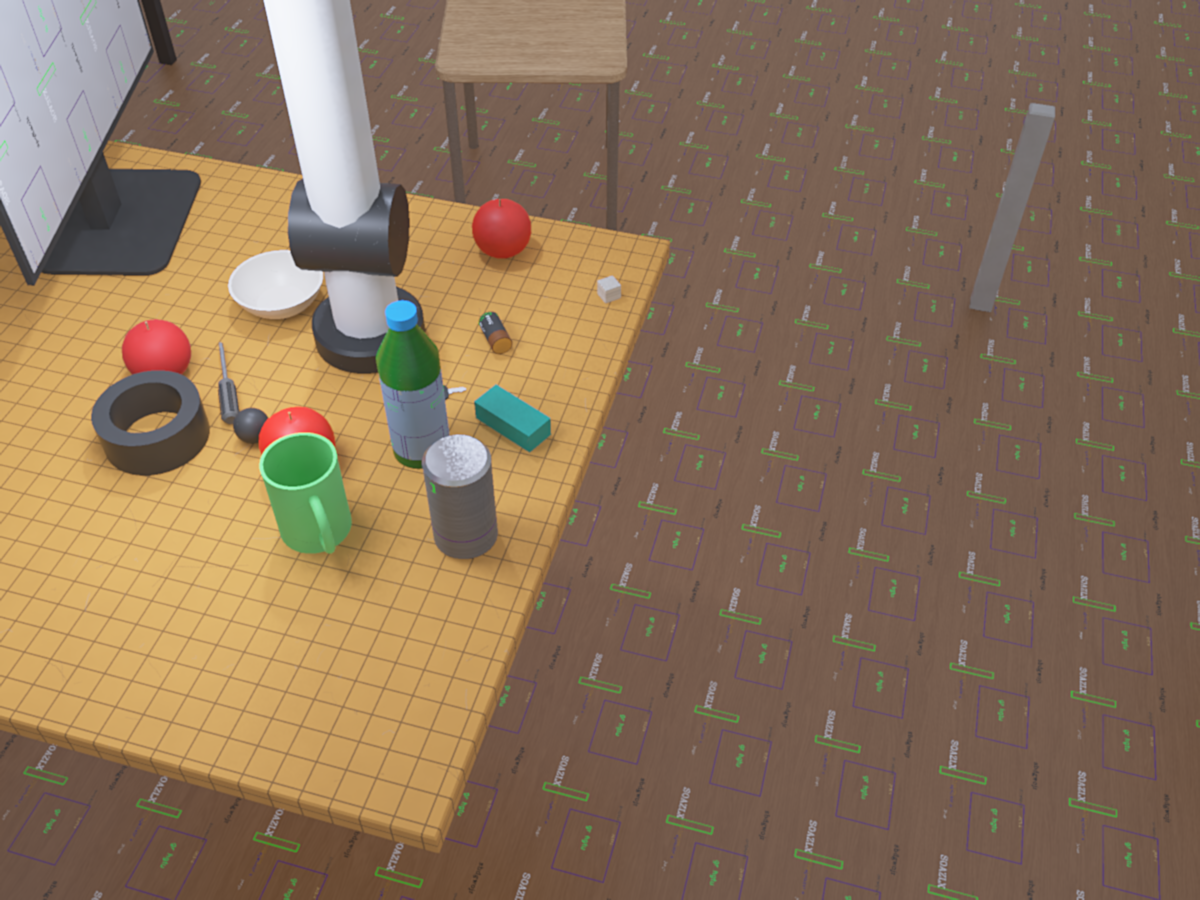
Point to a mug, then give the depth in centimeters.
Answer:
[309, 504], 116.2 centimeters

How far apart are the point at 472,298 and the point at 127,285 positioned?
433 millimetres

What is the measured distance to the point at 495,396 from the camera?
4.368 feet

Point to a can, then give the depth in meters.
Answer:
(461, 496), 1.135 meters

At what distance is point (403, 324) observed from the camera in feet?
3.81

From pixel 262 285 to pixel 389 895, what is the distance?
1014mm

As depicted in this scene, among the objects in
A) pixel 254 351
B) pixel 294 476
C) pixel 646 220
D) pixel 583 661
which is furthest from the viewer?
pixel 646 220

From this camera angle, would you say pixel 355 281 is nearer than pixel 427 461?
No

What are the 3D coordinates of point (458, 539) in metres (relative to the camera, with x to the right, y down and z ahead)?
(-0.140, 0.089, 1.183)

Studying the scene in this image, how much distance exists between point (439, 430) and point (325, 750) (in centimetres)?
35.9

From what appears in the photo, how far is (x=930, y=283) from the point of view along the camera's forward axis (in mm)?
2936

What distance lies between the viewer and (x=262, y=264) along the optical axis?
148.2 cm

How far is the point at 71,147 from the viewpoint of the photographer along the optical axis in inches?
55.92

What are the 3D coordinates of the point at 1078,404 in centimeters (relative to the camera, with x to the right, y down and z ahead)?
(106.3, -10.1, 266.0)

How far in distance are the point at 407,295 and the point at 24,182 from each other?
0.43m

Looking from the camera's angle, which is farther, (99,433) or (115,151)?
(115,151)

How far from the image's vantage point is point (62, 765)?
2.06 m

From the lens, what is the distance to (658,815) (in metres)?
2.00

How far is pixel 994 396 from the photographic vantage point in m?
2.67
